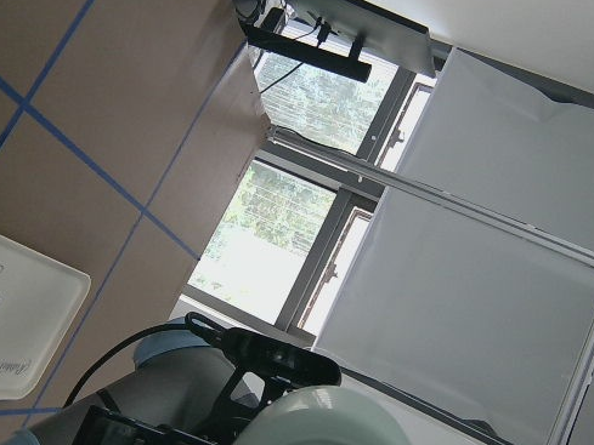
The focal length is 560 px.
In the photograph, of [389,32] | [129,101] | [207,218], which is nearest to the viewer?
[129,101]

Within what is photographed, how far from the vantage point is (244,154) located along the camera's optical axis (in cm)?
140.3

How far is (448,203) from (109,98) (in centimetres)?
88.8

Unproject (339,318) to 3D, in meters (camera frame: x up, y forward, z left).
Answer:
(-0.450, 2.636, -0.199)

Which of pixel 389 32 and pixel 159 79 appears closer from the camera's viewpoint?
pixel 159 79

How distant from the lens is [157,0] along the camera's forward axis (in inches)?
32.15

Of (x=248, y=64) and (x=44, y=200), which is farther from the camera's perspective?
(x=248, y=64)

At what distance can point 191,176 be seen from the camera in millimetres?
1164

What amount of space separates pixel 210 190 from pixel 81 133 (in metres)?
0.524

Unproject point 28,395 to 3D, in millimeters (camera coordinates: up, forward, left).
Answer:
(-291, 920, 450)

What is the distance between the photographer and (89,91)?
29.79 inches

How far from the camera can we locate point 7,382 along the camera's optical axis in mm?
843

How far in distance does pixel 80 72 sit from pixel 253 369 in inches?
20.47

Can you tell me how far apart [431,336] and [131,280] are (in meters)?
1.782

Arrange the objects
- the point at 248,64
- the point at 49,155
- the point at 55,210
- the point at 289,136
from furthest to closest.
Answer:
the point at 289,136, the point at 248,64, the point at 55,210, the point at 49,155

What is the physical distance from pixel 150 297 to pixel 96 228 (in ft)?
1.154

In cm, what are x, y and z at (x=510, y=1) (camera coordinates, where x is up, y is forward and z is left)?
(97.6, 255.5, -94.3)

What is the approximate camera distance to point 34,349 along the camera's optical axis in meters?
0.879

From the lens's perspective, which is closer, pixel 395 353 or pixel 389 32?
pixel 389 32

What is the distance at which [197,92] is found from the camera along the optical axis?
3.433 feet

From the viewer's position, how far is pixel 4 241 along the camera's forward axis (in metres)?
0.709

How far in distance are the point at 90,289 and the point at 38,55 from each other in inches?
17.81

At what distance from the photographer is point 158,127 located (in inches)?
38.04
